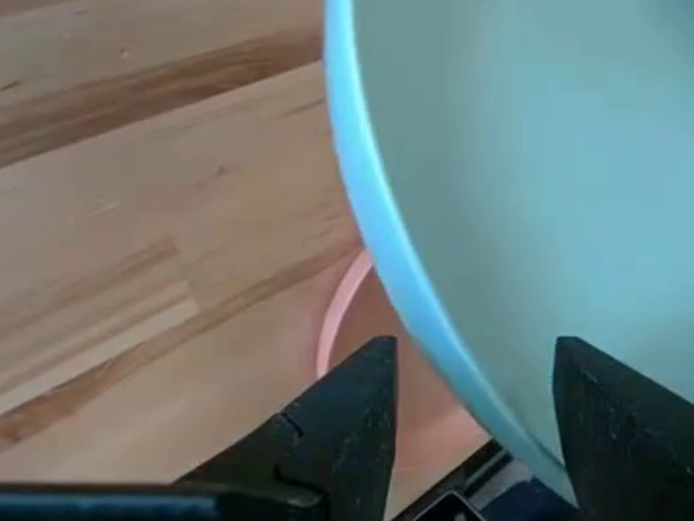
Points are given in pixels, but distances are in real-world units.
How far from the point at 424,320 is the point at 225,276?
0.631 ft

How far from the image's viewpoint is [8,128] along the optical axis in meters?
0.22

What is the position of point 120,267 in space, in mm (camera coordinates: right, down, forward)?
(-88, 3, 257)

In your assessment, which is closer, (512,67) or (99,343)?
(512,67)

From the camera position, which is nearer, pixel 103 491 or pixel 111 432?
pixel 103 491

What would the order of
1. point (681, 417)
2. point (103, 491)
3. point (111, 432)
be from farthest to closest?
point (111, 432)
point (681, 417)
point (103, 491)

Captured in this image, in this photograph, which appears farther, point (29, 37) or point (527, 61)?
point (29, 37)

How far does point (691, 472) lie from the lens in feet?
0.19

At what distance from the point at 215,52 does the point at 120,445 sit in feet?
0.58

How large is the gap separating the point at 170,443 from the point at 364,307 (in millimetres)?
116

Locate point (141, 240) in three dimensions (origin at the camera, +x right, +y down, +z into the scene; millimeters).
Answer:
(-81, -8, 258)

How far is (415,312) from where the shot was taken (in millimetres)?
107

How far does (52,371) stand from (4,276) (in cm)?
4.5

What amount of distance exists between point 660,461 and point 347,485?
3.5 centimetres

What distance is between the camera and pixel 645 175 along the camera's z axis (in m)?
0.17

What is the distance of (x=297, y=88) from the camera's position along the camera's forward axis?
27.0 cm

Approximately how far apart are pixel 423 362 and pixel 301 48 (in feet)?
0.68

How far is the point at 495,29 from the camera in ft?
0.50

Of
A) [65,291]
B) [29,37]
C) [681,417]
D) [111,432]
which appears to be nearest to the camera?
[681,417]

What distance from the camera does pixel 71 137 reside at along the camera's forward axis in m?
0.23

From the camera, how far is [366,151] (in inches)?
4.07

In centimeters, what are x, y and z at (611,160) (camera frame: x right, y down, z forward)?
(7.6, -2.9, 16.8)

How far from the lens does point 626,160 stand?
0.17 meters
